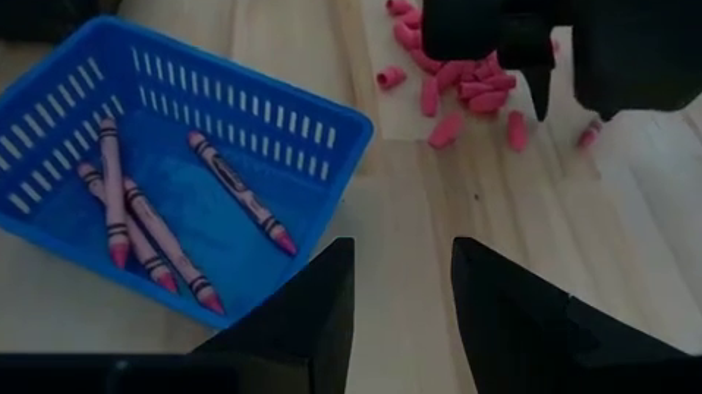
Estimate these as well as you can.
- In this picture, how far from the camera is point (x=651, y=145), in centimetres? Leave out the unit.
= 31.4
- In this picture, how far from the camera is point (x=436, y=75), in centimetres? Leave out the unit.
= 31.4
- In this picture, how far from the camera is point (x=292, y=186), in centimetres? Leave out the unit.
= 26.1
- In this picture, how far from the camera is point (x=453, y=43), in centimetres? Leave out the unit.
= 24.6
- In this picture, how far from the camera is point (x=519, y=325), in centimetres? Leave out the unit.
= 7.1
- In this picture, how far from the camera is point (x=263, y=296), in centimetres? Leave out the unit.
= 22.8
